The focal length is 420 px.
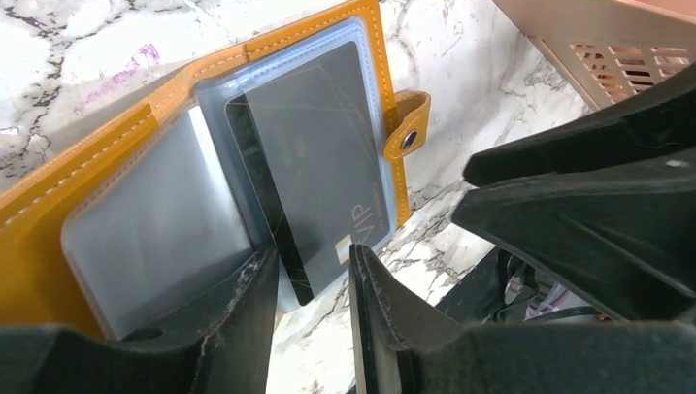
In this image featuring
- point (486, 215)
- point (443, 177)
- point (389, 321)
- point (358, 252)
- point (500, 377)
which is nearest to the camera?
point (500, 377)

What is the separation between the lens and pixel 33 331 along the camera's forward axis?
33mm

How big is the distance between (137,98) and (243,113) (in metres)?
0.03

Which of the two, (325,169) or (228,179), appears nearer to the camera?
(228,179)

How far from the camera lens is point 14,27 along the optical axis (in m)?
0.09

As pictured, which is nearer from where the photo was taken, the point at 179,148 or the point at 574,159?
the point at 179,148

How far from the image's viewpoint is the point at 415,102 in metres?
0.18

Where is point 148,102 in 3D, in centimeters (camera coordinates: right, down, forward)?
(-5.3, -2.5, 10.9)

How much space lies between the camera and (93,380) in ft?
0.12

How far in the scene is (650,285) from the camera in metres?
0.14

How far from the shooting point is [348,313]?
20.9 centimetres

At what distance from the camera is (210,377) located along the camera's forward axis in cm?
6.2

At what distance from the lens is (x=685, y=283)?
0.14 metres

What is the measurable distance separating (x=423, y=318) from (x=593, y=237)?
9.3 centimetres

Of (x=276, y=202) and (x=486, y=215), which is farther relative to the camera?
(x=486, y=215)

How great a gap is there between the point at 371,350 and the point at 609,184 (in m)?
0.10

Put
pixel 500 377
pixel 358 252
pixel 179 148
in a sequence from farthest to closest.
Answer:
pixel 358 252 → pixel 179 148 → pixel 500 377

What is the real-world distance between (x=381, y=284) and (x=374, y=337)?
27 mm

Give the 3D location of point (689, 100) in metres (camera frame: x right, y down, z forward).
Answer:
(0.115, -0.033, 0.144)

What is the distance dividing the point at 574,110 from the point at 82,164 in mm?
354

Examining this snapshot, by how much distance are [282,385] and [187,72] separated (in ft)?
0.47

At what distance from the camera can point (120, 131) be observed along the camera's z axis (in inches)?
3.95

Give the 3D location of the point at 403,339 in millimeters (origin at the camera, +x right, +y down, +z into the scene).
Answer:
(9, 23, 69)
